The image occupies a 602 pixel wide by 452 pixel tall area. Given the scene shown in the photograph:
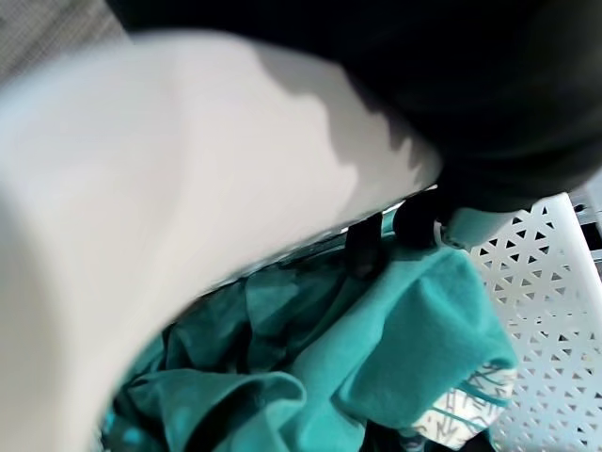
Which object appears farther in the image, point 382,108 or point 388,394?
point 388,394

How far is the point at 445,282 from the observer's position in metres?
0.12

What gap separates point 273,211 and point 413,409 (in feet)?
0.34

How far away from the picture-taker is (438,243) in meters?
0.11

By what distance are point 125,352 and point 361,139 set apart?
0.202 feet

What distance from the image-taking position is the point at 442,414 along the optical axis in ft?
0.45

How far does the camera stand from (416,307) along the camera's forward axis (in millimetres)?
118

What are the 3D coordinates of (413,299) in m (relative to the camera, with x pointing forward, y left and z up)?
(0.119, -0.043, -0.023)

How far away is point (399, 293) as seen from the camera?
114 mm

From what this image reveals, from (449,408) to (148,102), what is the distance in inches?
6.34

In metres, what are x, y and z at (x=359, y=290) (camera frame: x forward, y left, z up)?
(0.119, -0.021, -0.019)

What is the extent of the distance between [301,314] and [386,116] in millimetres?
90

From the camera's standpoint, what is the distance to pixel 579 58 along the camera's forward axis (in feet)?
0.14

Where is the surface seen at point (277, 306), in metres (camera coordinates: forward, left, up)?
(0.130, 0.014, -0.028)

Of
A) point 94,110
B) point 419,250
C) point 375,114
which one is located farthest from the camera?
point 419,250

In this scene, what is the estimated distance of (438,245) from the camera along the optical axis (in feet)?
0.37

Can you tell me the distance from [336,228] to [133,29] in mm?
58

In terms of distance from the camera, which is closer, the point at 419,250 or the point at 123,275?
the point at 123,275

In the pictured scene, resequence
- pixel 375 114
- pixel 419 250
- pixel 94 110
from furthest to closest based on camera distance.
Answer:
pixel 419 250
pixel 375 114
pixel 94 110

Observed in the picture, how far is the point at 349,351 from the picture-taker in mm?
104

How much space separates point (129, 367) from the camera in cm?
13.2

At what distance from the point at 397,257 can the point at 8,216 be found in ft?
0.36

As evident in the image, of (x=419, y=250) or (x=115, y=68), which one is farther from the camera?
(x=419, y=250)
